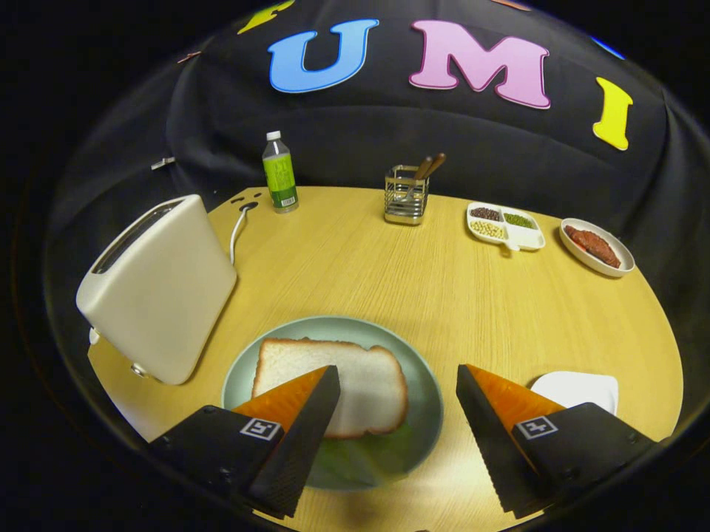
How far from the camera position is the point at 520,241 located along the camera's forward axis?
358 millimetres

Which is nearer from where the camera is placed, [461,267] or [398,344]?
[398,344]

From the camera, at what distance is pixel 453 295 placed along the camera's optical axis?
0.296m

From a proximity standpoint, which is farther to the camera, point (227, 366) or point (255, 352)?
point (227, 366)

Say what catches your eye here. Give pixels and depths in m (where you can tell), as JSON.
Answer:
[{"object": "green-labelled bottle", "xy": [279, 174], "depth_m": 0.483}, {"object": "white toaster", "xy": [160, 288]}, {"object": "wire utensil holder", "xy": [405, 193]}, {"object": "pale green plate", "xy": [420, 369], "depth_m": 0.194}, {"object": "divided white dish", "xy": [506, 225], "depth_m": 0.394}, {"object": "small white tray", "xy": [581, 388], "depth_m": 0.138}]

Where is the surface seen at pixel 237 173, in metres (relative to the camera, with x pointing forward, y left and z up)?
(0.767, 0.454, 0.390)

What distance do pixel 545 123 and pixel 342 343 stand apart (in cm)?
69.8

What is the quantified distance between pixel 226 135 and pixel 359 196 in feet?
1.944

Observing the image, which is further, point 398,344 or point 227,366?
point 227,366

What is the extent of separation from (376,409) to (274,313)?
0.649 ft

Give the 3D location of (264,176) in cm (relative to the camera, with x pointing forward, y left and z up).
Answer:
(75.0, 32.7, 34.9)

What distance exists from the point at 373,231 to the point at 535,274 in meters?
0.299

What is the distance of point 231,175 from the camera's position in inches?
30.66

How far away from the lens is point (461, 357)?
0.722ft

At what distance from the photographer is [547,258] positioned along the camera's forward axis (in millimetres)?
331

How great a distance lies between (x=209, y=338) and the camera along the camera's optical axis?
0.279 metres

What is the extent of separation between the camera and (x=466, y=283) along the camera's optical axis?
31.0cm

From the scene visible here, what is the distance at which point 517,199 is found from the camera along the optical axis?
53.4 centimetres
